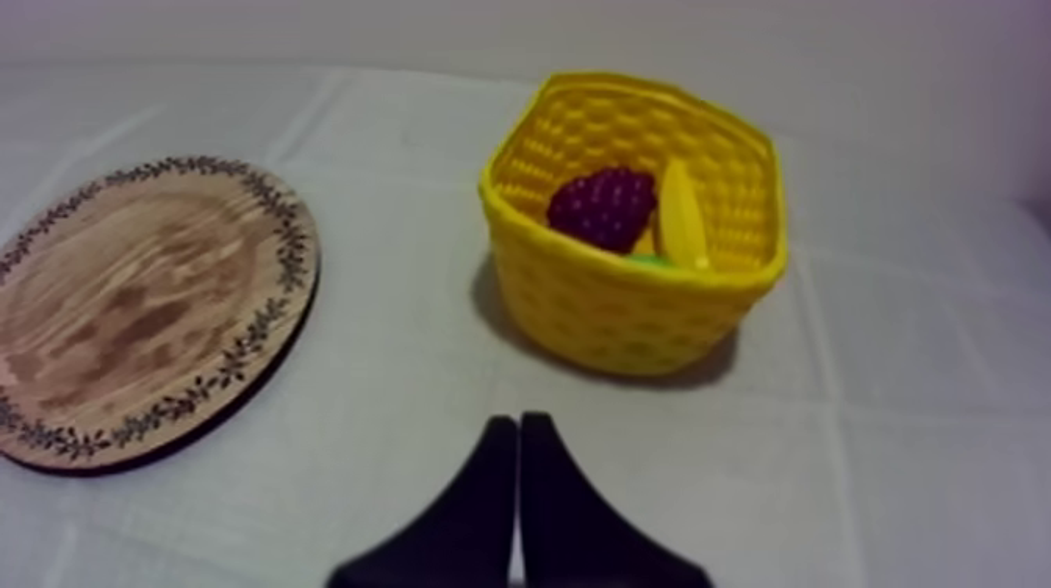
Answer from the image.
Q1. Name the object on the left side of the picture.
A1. It is a round wooden board with a dark leafy pattern around its rim.

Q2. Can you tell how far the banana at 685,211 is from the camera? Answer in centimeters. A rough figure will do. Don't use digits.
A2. forty-four centimetres

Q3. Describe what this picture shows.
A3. A closed black gripper points toward a white-covered surface where a yellow woven-look basket with toy-like fruit sits to the right of a round, decorated wooden board.

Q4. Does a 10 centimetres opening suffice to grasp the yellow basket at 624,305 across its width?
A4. no

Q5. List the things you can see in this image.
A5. There is a round wooden board, a yellow basket holding a purple berry-like item, a long yellow item and something green, and a black gripper, all over a white cloth.

